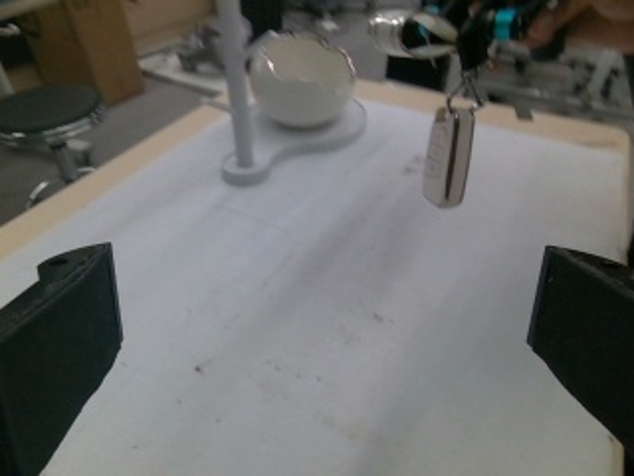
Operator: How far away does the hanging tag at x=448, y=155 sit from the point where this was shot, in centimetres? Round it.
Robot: Approximately 28 cm.
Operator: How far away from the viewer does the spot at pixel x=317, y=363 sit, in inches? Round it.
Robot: Approximately 12 in.
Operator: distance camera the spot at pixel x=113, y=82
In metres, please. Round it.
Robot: Approximately 2.03 m.
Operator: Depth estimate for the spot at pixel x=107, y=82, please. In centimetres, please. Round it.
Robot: Approximately 200 cm.
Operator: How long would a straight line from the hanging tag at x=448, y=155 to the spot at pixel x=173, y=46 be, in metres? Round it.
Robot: Approximately 2.82 m.
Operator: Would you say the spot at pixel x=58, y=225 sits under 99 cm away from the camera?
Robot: Yes.
